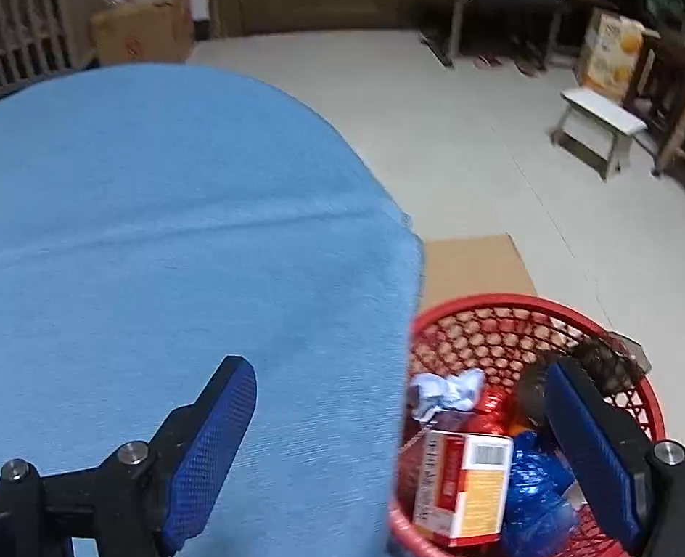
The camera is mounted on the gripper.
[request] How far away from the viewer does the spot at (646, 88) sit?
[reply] 1.652 meters
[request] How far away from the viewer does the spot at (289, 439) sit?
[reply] 0.241 meters
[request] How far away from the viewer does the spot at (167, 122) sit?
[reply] 0.470 meters
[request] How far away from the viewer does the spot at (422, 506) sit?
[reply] 0.300 meters
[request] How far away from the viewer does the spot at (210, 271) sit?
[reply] 0.322 meters
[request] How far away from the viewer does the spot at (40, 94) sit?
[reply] 0.564 meters
